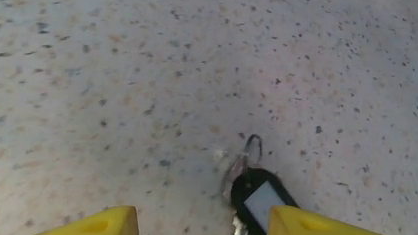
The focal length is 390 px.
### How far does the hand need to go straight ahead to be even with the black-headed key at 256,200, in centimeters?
Approx. 3.9 cm.

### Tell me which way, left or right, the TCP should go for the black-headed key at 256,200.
Right, as far as I can tell.

